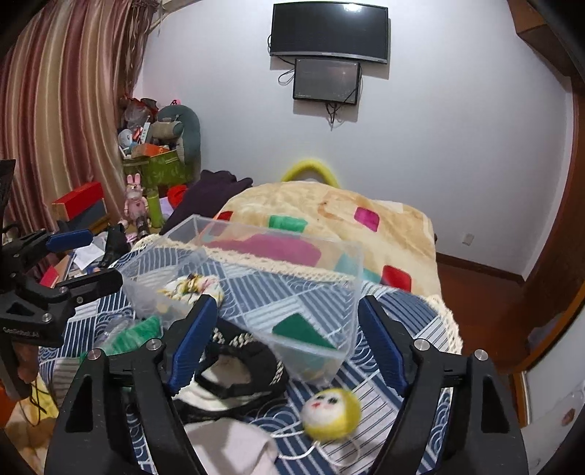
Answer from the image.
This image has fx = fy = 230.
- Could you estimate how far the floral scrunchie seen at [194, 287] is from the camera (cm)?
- The camera is 27.9 cm from the floral scrunchie seen at [194, 287].
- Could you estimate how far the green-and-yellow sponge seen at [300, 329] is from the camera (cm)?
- The camera is 20.9 cm from the green-and-yellow sponge seen at [300, 329].
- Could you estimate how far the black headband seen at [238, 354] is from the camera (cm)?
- The camera is 13.6 cm from the black headband seen at [238, 354].
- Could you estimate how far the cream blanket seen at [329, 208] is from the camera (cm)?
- The camera is 69.5 cm from the cream blanket seen at [329, 208].
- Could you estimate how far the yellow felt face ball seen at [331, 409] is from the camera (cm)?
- The camera is 13.2 cm from the yellow felt face ball seen at [331, 409].
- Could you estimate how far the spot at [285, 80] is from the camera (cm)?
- The camera is 120.9 cm from the spot at [285, 80].
